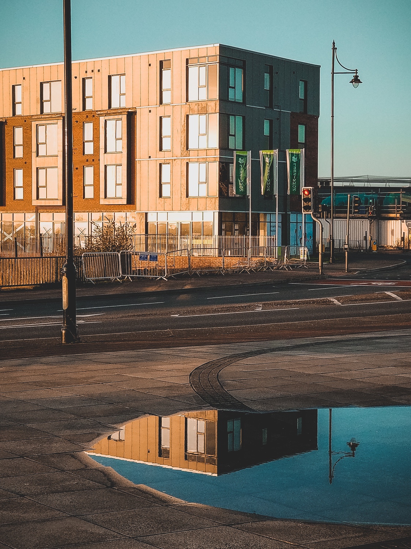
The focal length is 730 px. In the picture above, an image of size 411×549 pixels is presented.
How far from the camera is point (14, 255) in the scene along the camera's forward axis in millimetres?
35188

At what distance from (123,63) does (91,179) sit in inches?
356

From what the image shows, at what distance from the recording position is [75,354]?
1269 cm

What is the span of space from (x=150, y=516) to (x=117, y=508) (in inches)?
11.7

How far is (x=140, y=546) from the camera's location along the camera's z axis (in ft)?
14.0

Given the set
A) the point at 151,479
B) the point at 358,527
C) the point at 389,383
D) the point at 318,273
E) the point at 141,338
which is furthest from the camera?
the point at 318,273

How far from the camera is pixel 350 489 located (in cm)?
541

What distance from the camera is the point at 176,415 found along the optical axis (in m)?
7.79

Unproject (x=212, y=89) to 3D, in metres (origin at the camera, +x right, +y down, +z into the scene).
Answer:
(0.48, -12.73, 50.06)

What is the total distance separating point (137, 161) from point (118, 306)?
31.1 m

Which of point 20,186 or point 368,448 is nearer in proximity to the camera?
point 368,448

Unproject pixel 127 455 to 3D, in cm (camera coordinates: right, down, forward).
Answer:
(-69, 159, 639)

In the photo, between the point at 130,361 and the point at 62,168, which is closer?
the point at 130,361

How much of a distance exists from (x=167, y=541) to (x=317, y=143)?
54.8 metres

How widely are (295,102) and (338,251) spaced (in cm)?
1682

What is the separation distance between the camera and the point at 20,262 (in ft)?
101

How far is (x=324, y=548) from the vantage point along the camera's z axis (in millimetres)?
4273

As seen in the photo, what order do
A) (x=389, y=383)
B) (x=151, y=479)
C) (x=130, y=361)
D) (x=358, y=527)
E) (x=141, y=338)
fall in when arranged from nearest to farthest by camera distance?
(x=358, y=527) → (x=151, y=479) → (x=389, y=383) → (x=130, y=361) → (x=141, y=338)

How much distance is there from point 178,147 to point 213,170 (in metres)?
3.34

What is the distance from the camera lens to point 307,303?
23.7 meters

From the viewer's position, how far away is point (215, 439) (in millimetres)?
6863

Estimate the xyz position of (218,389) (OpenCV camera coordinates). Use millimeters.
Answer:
(161, 1443, 9141)
